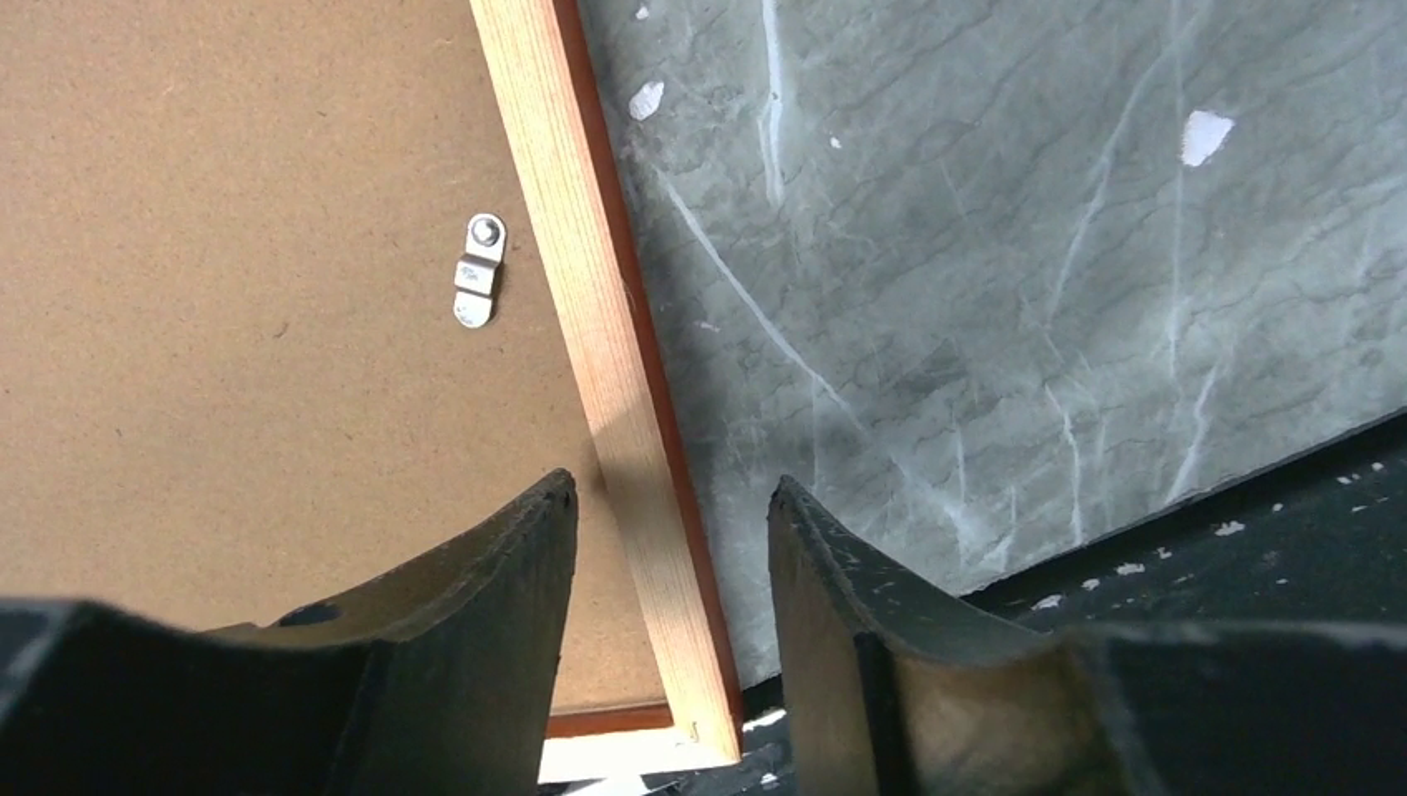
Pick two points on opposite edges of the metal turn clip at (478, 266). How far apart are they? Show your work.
Physical size ≈ 2.3 cm
Edges: (467, 325), (488, 214)
Apparent size = √((488 − 467)² + (325 − 214)²) = 113 px
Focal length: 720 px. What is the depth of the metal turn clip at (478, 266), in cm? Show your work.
Depth = focal length × physical size ÷ apparent size = 720 × 2.3 ÷ 113 = 14.7 cm
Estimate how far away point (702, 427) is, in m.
0.16
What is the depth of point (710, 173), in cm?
14.4
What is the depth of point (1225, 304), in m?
0.14
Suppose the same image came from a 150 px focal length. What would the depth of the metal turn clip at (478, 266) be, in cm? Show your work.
Depth = focal length × physical size ÷ apparent size = 150 × 2.3 ÷ 113 = 3.1 cm
